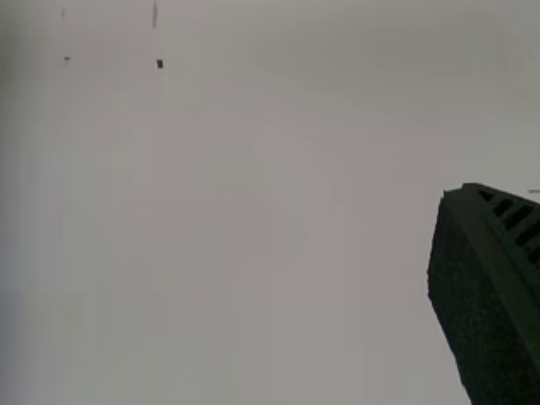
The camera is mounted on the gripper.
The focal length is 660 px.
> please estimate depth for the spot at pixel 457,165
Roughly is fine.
42 centimeters
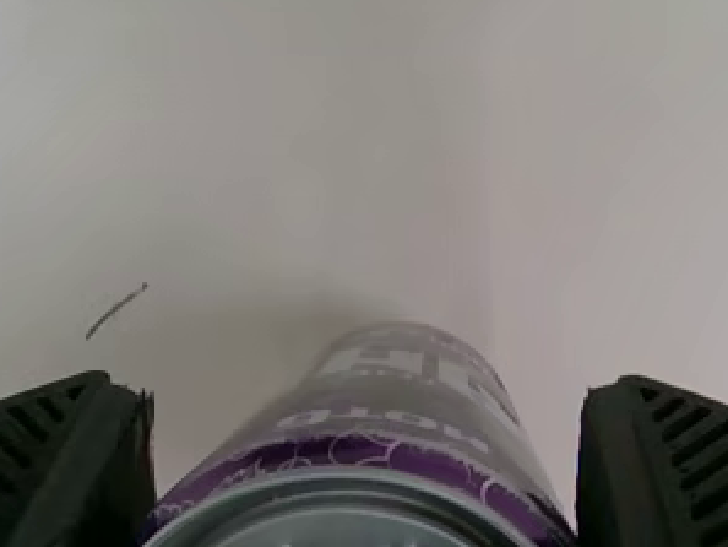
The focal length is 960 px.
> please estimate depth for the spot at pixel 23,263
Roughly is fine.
27 centimeters
